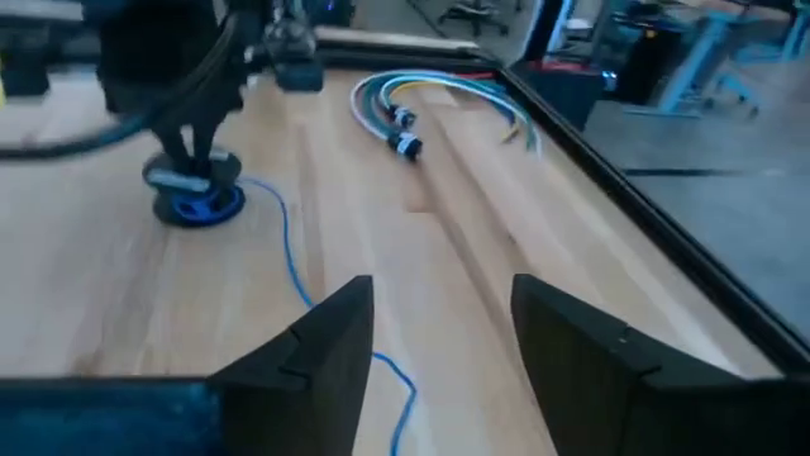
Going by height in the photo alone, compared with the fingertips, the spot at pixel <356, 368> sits lower.
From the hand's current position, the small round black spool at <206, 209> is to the left.
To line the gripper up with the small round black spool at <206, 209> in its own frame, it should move 15.7 cm left and 3.8 cm down.
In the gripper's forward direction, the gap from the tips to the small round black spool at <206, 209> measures 19.2 cm.
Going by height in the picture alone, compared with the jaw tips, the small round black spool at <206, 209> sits higher.
